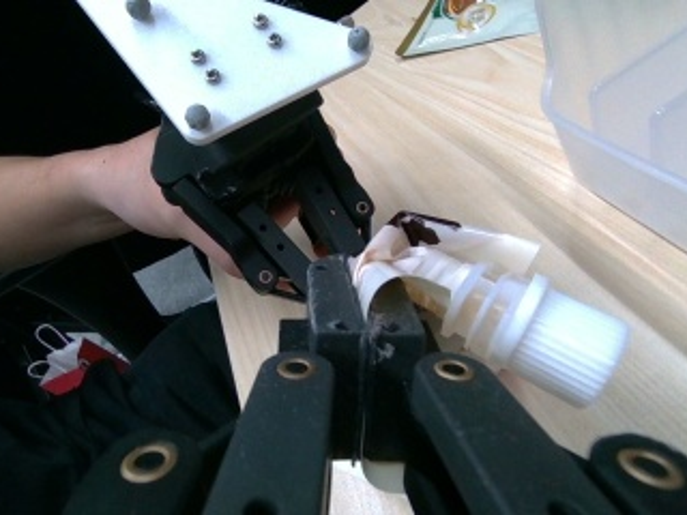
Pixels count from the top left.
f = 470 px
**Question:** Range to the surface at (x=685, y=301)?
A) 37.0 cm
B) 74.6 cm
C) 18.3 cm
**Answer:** C

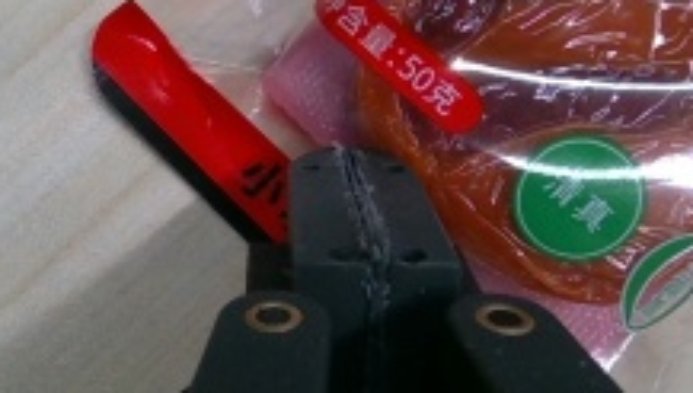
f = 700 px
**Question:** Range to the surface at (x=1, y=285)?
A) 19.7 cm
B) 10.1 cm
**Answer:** B

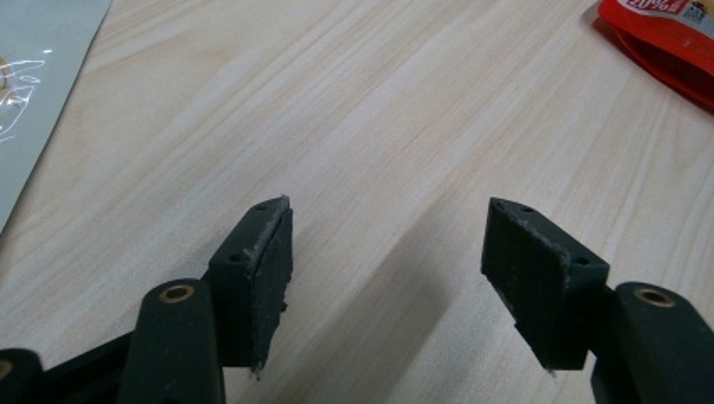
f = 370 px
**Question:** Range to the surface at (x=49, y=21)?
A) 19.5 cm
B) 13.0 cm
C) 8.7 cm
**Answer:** B

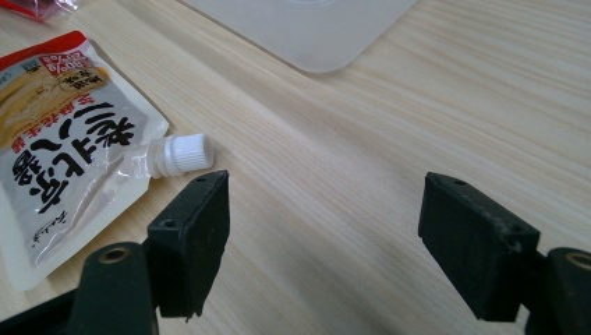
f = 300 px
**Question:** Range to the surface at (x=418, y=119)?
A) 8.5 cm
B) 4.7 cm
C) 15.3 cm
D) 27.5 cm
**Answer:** C

